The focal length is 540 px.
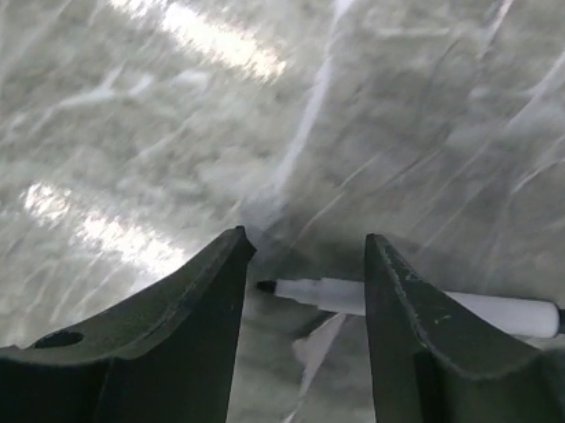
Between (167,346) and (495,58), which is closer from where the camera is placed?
(167,346)

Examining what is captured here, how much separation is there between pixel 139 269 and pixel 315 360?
2.28 inches

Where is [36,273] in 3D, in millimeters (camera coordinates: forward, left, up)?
(162, 71, -18)

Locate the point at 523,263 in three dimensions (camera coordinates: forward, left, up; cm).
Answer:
(15.1, -6.9, -1.5)

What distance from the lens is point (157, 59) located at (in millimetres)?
147

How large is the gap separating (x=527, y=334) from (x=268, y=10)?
4.61 inches

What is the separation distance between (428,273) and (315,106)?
5.8cm

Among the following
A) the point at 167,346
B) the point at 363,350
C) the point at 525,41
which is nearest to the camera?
the point at 167,346

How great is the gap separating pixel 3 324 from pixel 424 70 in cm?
14.2

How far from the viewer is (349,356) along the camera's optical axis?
0.161 meters

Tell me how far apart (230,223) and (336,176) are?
0.033 meters

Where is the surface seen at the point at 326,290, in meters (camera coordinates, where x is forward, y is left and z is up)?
(0.157, -0.013, -0.023)

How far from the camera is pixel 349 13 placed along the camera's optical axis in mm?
141

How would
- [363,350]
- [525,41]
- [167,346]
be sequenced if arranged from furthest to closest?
[363,350], [525,41], [167,346]

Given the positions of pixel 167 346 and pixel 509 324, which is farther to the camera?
pixel 509 324

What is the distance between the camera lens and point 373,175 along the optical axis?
0.489 feet

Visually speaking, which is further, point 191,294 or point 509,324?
point 509,324

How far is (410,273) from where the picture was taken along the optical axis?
11.0 cm

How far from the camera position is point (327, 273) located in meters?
0.156

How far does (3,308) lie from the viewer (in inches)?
6.51

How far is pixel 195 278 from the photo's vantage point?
0.108m

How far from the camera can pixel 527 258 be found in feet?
0.494

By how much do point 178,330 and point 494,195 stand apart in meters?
0.100
